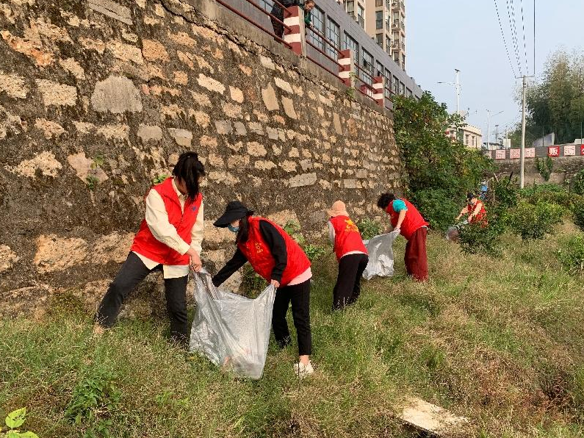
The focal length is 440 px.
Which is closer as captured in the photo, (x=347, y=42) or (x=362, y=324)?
(x=362, y=324)

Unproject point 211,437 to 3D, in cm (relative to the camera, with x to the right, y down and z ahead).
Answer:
(-39, 105, 212)

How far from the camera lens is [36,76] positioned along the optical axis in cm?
300

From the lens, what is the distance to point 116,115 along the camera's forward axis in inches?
138

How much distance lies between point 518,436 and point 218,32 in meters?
4.67

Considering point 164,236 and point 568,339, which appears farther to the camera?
point 568,339

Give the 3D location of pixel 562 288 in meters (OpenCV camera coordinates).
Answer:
(3.31, 0.85, 5.32)

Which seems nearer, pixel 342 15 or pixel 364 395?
pixel 364 395

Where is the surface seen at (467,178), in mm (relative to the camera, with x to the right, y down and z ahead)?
(4665, -1083, 11570)

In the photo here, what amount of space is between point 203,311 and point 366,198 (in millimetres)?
6571

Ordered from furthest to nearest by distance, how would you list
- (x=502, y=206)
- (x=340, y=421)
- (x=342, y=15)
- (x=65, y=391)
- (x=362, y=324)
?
(x=342, y=15) → (x=502, y=206) → (x=362, y=324) → (x=340, y=421) → (x=65, y=391)

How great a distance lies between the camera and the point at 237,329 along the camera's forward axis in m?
2.93

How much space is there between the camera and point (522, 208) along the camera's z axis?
30.2ft

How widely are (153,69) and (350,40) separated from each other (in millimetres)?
19579

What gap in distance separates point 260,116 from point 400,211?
2174 mm

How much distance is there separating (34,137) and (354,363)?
107 inches

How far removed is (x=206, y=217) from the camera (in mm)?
4408

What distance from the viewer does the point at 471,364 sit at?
3.53m

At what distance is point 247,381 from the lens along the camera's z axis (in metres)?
2.86

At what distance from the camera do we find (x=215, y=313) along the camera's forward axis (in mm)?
2962

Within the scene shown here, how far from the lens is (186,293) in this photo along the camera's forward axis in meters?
4.11

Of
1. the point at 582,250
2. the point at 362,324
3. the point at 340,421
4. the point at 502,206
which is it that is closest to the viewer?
the point at 340,421

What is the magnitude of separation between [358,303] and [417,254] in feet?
4.71
